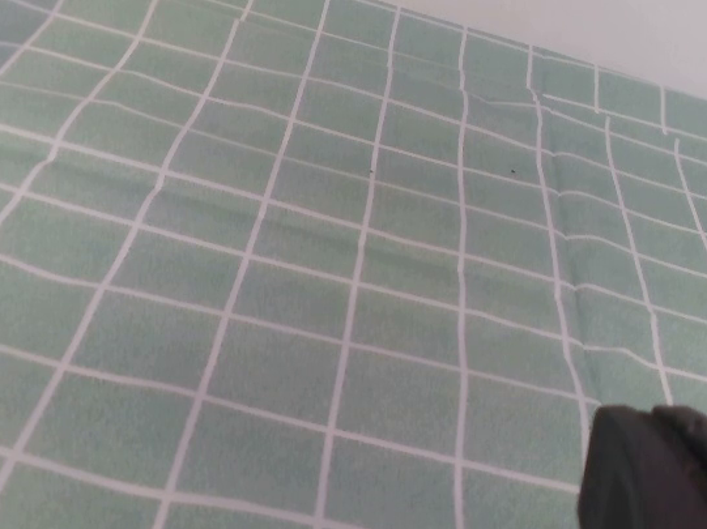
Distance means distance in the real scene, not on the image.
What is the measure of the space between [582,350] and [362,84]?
0.628 ft

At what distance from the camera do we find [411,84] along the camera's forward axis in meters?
0.447

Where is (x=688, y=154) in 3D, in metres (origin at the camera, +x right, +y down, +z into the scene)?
(0.195, -0.064, 0.469)

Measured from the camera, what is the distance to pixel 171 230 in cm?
32.2

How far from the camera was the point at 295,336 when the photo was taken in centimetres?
29.9

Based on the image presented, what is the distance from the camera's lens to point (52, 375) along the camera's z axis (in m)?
0.262

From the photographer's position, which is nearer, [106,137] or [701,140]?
[106,137]

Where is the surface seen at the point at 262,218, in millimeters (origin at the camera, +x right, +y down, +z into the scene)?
(-39, -20, 340)

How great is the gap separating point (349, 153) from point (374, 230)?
5.4cm

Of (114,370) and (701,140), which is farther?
(701,140)

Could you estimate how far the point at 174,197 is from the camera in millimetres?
336

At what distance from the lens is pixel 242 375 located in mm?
280

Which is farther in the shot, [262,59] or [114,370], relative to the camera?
[262,59]

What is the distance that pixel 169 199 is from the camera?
1.099ft

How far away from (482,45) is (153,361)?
1.040ft

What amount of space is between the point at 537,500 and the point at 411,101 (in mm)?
237

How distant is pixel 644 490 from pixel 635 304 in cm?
29.3

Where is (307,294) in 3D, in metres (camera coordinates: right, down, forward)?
(-0.018, 0.012, 0.315)

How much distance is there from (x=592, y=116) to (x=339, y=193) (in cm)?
19.3

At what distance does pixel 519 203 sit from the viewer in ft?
1.293

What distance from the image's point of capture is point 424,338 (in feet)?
1.032
